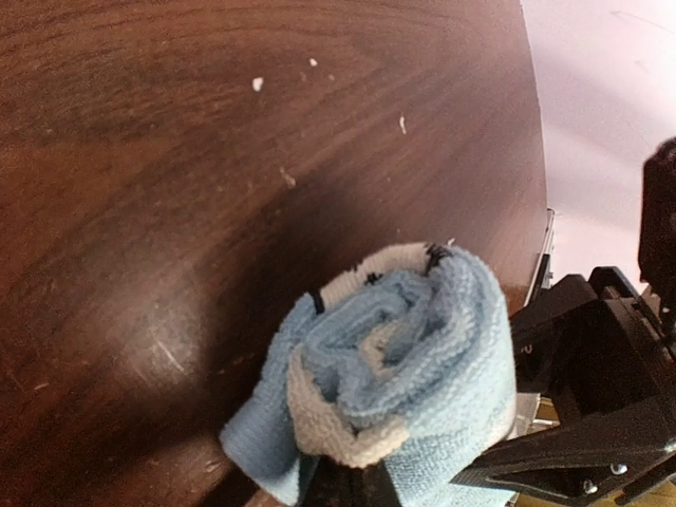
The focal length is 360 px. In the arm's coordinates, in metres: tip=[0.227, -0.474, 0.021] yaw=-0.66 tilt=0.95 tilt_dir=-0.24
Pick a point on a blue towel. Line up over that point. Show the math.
Blue towel: pixel (388, 367)
Spot straight below the gripper: (350, 447)
Offset right in the image ≈ -0.003 m
Offset up in the image ≈ 0.030 m
Image right, in the arm's axes = (cos(yaw), sin(yaw)) = (cos(-0.66), sin(-0.66)) = (0.790, -0.613)
Image up, in the arm's axes = (-sin(yaw), cos(yaw)) = (0.613, 0.790)
Move = offset right × image right + offset up × image up = -0.003 × (0.790, -0.613) + 0.030 × (0.613, 0.790) = (0.016, 0.026) m
Goal = tip + move = (0.227, -0.474) + (0.016, 0.026) = (0.243, -0.448) m
Length of the move = √(0.016² + 0.026²) = 0.031 m
Lined up already (within 0.02 m)? 0.031 ≥ 0.02, so no
